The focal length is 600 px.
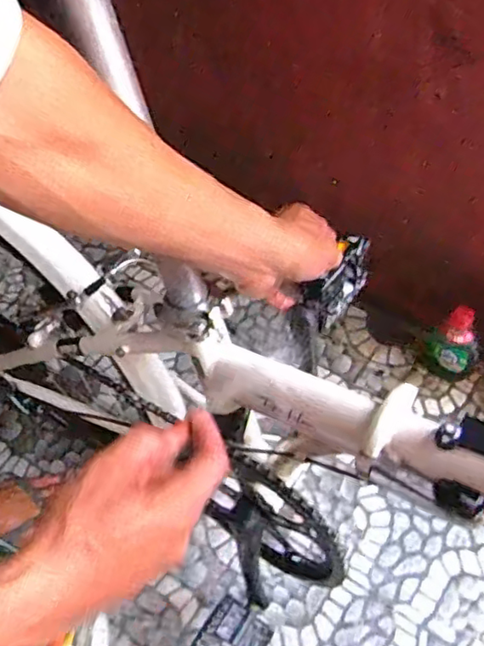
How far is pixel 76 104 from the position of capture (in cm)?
30.5

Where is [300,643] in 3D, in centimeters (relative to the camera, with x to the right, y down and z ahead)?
(7.7, 42.0, 77.7)

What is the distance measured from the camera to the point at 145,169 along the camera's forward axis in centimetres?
35.0

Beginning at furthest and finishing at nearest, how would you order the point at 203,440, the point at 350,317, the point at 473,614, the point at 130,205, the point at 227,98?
the point at 350,317
the point at 227,98
the point at 473,614
the point at 203,440
the point at 130,205

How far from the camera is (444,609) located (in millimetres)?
770

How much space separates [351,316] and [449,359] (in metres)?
0.187

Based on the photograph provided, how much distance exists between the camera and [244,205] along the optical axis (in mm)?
420

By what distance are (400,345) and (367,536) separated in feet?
1.040

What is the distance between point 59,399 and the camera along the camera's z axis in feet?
2.437

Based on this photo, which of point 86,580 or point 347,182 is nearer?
point 86,580

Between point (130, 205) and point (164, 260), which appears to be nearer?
point (130, 205)

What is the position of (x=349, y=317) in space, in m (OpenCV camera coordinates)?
(0.185, -0.010, 1.029)

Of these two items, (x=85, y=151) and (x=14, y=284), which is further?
(x=14, y=284)

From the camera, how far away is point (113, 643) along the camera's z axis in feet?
2.654

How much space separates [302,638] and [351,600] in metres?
0.082

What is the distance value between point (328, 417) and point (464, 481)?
4.28 inches

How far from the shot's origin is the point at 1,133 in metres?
0.281

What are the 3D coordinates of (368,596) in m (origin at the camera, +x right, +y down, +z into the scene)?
(0.171, 0.367, 0.795)

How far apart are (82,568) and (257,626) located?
1.516 ft

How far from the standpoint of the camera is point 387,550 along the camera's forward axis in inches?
32.44

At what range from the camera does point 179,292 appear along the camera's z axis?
478 millimetres

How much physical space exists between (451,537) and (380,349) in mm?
319

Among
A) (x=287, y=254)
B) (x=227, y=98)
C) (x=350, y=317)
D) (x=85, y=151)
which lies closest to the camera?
(x=85, y=151)
